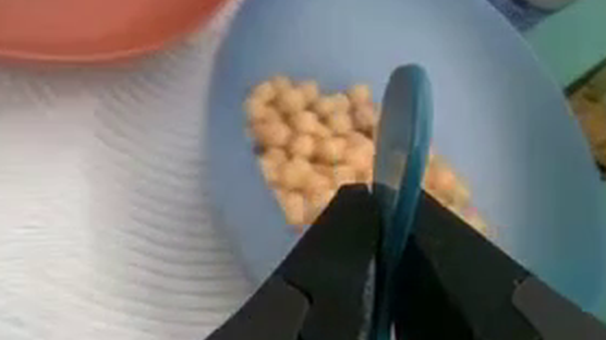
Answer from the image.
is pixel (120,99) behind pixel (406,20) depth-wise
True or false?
false
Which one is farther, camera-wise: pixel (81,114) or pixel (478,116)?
pixel (478,116)
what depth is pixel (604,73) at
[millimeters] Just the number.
409
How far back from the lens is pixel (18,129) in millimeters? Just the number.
245
